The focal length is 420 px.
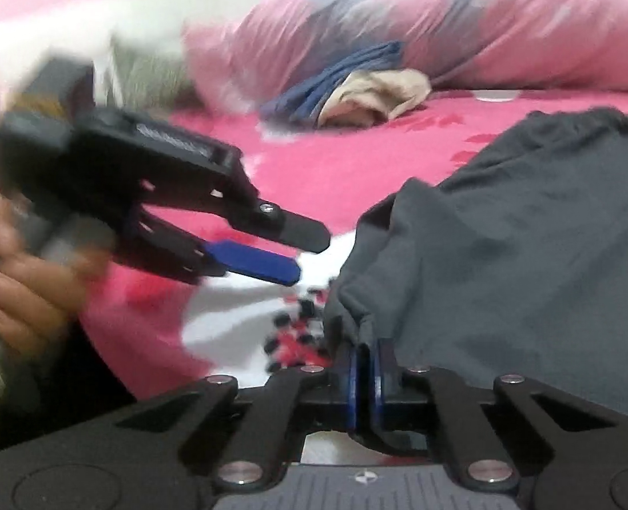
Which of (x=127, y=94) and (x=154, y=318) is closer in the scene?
(x=154, y=318)

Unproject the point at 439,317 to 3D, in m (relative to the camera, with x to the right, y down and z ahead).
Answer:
(0.064, 0.033, 0.211)

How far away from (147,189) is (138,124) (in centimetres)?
3.3

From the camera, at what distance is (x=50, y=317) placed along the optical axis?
0.575 feet

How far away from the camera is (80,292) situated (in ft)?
0.619

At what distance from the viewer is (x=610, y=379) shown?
15.5cm

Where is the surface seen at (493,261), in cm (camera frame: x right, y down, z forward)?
(11.1, 0.4, 24.9)

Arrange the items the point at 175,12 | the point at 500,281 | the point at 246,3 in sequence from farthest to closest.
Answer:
1. the point at 246,3
2. the point at 175,12
3. the point at 500,281

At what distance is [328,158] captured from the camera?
535mm

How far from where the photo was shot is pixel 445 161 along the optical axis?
0.463m

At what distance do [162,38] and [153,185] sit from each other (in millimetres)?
1186

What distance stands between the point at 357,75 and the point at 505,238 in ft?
1.613

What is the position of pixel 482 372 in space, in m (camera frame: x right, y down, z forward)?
(0.072, 0.052, 0.170)

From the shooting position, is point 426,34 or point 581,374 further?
point 426,34

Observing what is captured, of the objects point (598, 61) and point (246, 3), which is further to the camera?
point (246, 3)

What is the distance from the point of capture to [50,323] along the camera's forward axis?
0.577 ft

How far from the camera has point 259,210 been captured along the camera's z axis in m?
0.211

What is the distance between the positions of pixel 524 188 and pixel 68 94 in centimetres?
34.5

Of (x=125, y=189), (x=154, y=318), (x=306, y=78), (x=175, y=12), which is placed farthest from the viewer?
(x=175, y=12)

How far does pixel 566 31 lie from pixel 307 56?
504 millimetres

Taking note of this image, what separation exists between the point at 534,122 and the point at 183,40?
746 millimetres

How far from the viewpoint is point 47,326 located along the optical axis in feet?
0.572

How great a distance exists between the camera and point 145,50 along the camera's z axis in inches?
39.09
